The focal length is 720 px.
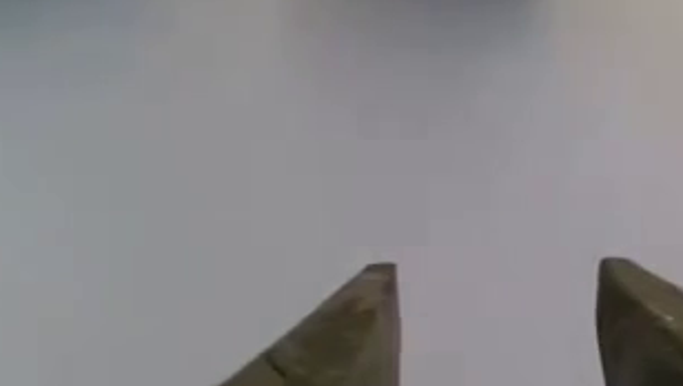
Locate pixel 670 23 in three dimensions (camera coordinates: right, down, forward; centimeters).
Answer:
(14.7, -7.5, 30.4)

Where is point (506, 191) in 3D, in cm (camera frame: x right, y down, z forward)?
(5.7, 0.0, 24.2)

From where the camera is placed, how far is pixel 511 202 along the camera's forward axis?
0.24 metres

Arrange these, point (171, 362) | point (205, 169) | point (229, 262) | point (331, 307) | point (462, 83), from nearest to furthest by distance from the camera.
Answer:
point (331, 307) < point (171, 362) < point (229, 262) < point (205, 169) < point (462, 83)

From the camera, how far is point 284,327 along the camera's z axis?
209 mm

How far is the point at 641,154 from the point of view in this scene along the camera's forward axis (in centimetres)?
25.4

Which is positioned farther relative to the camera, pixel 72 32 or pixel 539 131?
pixel 72 32

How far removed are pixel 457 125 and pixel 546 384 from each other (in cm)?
10.2

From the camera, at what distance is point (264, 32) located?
29.1 cm

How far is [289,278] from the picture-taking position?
21.9cm

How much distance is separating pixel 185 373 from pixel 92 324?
0.03 m

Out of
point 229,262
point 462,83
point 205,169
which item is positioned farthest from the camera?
point 462,83

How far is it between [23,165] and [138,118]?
0.129ft

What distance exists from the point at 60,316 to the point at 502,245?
0.13 m

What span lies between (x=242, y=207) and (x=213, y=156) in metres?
0.03

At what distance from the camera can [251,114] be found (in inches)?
10.32

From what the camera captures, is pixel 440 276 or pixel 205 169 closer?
pixel 440 276

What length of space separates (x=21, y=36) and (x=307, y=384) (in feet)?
0.85

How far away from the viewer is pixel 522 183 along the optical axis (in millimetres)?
245

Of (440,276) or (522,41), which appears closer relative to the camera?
(440,276)

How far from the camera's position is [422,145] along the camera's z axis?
25.4cm

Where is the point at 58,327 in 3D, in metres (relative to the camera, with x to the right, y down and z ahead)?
(-0.077, 0.037, 0.209)

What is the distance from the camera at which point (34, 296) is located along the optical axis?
0.21 metres
